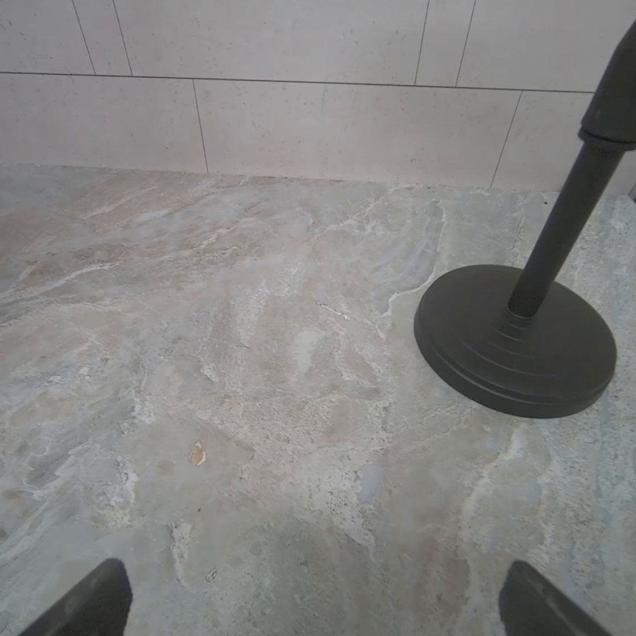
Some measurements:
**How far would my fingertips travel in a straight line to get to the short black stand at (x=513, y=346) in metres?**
Close to 0.182 m.

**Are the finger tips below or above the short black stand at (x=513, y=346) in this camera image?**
In the camera image, the finger tips are below the short black stand at (x=513, y=346).

